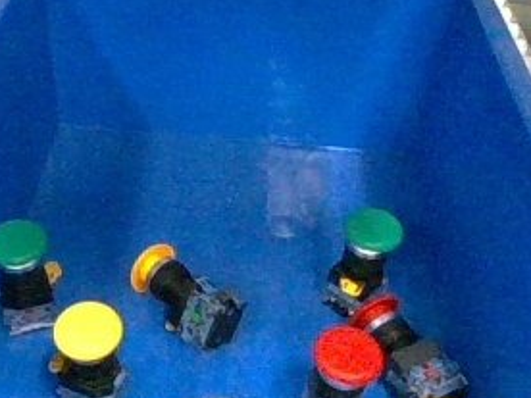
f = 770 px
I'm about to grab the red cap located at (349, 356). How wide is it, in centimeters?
3.9

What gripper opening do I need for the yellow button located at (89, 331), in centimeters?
3.8

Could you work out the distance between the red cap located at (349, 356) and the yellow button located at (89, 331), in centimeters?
14.5

